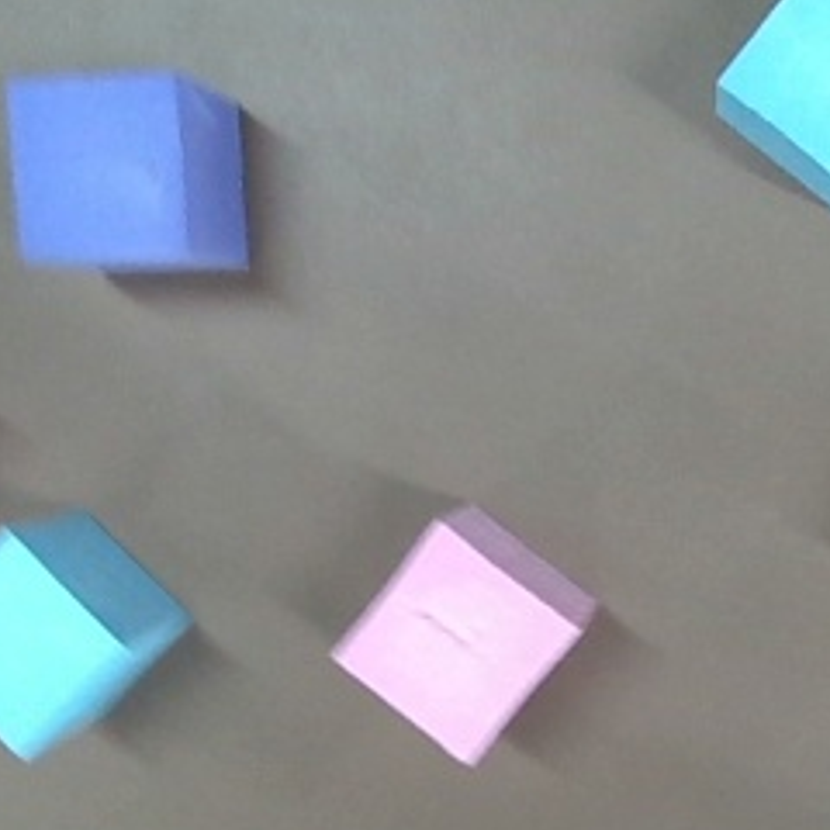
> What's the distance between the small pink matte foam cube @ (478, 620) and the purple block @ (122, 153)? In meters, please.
Around 0.196 m, point to point.
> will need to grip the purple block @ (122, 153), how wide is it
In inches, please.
It's about 3.1 in across.
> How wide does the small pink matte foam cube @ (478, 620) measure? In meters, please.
About 0.062 m.
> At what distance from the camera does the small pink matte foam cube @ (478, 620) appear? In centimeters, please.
Estimated at 45.9 cm.
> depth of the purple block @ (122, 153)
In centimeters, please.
Depth: 44.6 cm.
